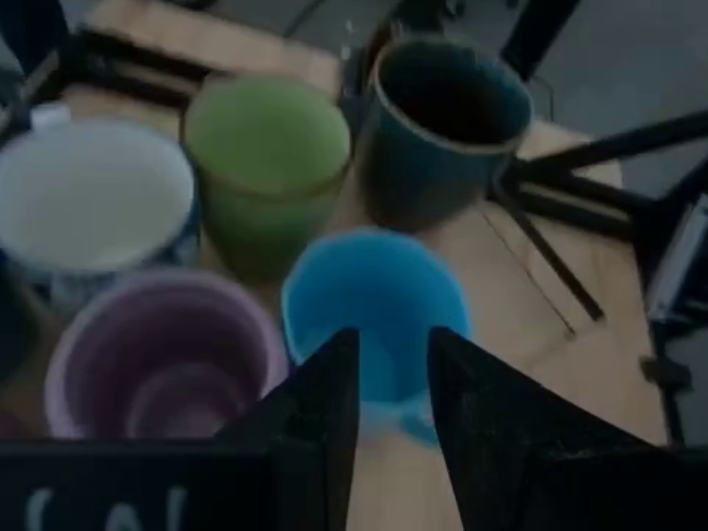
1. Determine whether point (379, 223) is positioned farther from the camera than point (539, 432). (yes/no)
yes
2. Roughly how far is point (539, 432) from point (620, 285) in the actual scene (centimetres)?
about 60.3 centimetres
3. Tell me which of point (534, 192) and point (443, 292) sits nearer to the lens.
point (443, 292)
